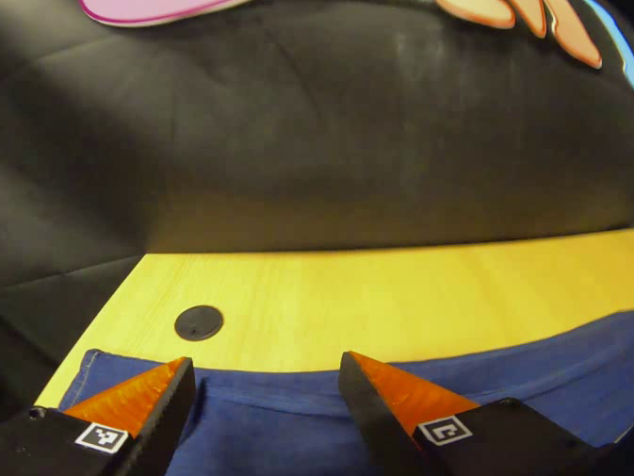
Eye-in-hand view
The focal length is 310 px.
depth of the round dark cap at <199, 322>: 30.6 centimeters
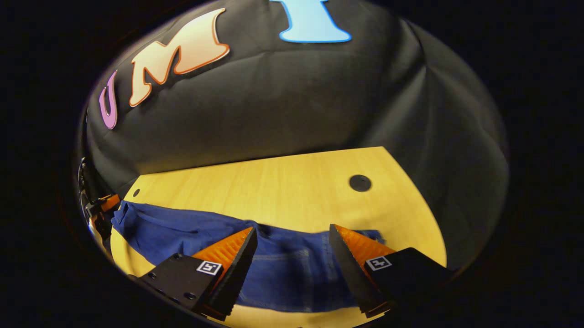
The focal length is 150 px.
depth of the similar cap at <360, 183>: 28.8 centimeters
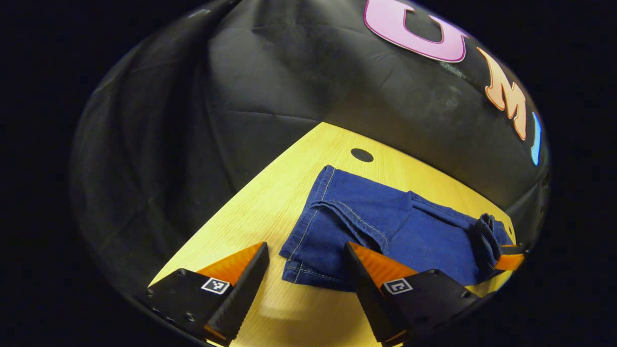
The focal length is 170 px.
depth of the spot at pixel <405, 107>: 33.6 centimeters
